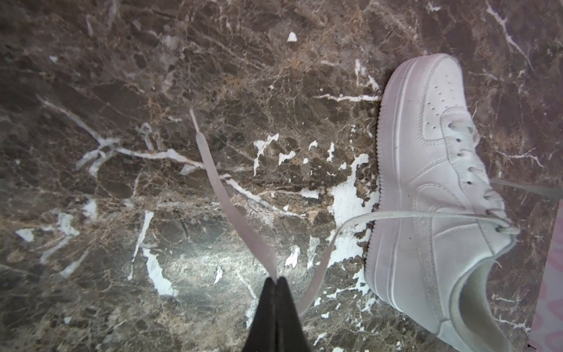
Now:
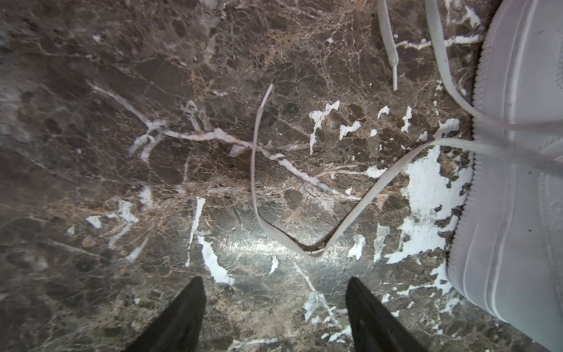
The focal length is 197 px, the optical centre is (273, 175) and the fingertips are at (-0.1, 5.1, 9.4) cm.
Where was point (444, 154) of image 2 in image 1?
[358, 180]
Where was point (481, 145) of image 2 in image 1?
[382, 175]
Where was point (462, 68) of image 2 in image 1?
[368, 117]
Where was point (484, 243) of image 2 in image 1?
[386, 250]
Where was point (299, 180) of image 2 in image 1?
[244, 197]
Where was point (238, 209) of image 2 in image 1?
[186, 222]
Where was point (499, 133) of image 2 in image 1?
[391, 167]
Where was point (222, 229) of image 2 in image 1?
[169, 242]
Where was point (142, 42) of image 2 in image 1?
[101, 68]
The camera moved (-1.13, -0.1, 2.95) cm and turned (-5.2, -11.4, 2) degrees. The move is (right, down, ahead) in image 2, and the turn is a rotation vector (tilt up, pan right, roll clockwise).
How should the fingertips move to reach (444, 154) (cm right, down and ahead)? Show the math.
In image 1: (358, 180)
Lens distortion: small
Corrected for the turn = (358, 180) rotated by (5.2, 11.4, -2) degrees = (410, 158)
Disparity in x = 410 − 444 = -34 px
Pixels from centre = 410 − 273 = 137 px
Depth = (focal length × move right − pixels from centre × move ahead) / disparity = (197 × (-1.13) − 137 × 2.95) / (-34) = (-222.61 − 404.15) / (-34) = -626.76 / (-34) = 18.4 cm
Right of the camera ≈ 16.0 cm
Down from the camera ≈ -1.8 cm
Offset = (right, down, depth) − fingertips = (16.0, -1.8, 18.4) − (-0.1, 5.1, 9.4) = (16.1, -6.9, 9.0) cm
Between the fingers? no
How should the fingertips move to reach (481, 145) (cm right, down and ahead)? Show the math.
In image 1: (382, 175)
Lens distortion: small
Corrected for the turn = (382, 175) rotated by (5.2, 11.4, -2) degrees = (441, 151)
Disparity in x = 441 − 481 = -40 px
Pixels from centre = 441 − 273 = 168 px
Depth = (focal length × move right − pixels from centre × move ahead) / disparity = (197 × (-1.13) − 168 × 2.95) / (-40) = (-222.61 − 495.6) / (-40) = -718.21 / (-40) = 18.0 cm
Right of the camera ≈ 19.1 cm
Down from the camera ≈ -2.5 cm
Offset = (right, down, depth) − fingertips = (19.1, -2.5, 18.0) − (-0.1, 5.1, 9.4) = (19.2, -7.6, 8.6) cm
Between the fingers? no
